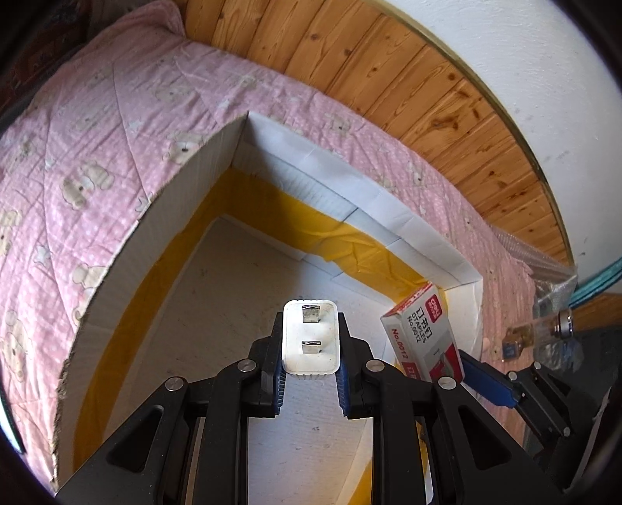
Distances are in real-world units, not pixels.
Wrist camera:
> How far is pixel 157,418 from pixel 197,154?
10.7 cm
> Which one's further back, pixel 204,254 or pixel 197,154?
Pixel 204,254
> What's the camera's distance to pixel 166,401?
5.6 cm
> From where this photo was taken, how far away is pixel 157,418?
5.1 cm
